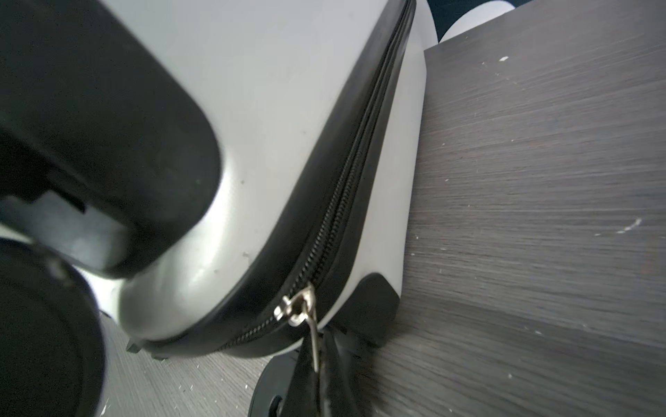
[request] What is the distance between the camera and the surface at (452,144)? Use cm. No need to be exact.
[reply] 23 cm or so.
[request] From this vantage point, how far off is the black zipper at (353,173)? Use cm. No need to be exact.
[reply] The depth is 9 cm.
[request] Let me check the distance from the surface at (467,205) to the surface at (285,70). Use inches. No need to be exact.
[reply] Roughly 7 in.
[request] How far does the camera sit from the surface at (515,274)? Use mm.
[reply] The camera is 138 mm from the surface at (515,274).
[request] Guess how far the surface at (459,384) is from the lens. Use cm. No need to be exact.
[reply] Estimated at 12 cm.
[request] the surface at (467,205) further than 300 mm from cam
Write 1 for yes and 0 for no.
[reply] 0
